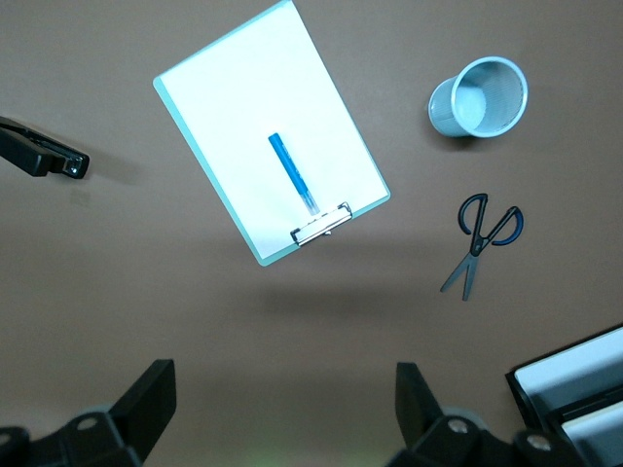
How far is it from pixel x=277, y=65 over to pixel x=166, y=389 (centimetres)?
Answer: 47.9 cm.
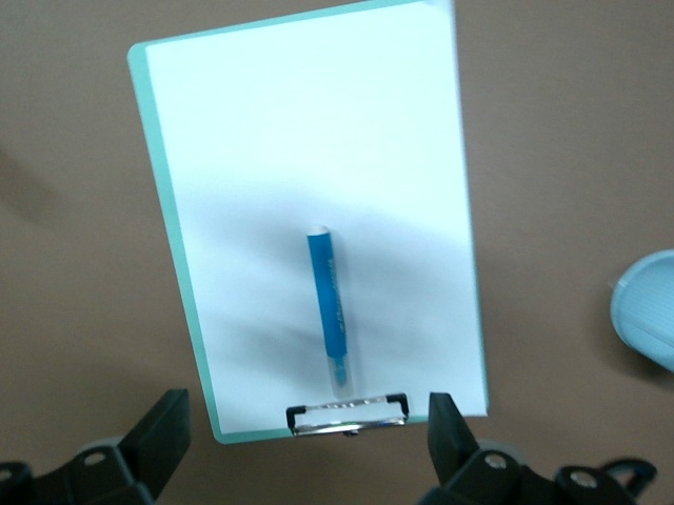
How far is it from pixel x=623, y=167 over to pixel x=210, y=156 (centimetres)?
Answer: 29.4 cm.
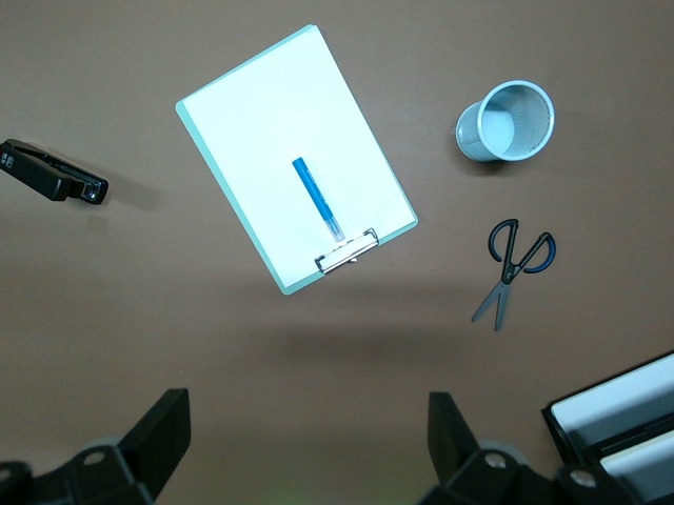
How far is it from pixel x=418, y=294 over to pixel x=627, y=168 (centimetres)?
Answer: 34.1 cm.
